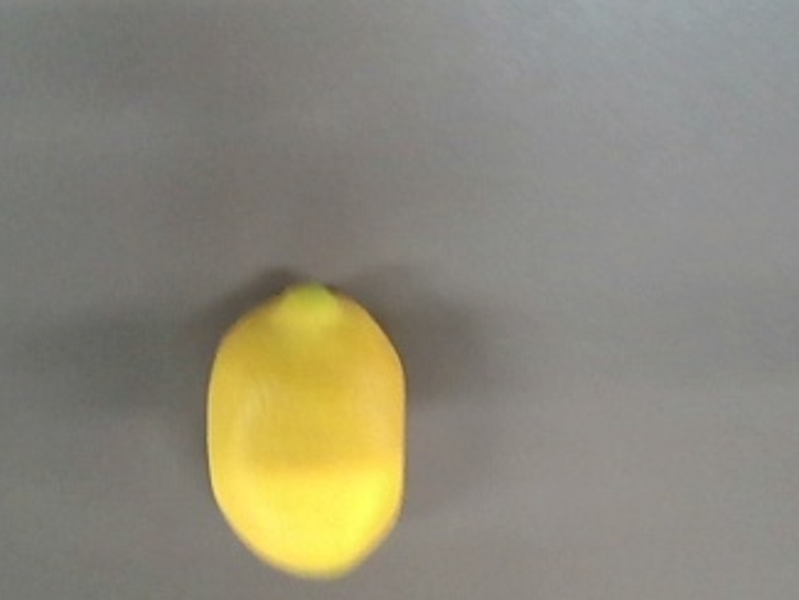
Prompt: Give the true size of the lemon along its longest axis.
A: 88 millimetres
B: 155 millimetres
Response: A: 88 millimetres

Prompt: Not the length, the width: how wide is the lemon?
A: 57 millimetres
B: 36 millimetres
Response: A: 57 millimetres

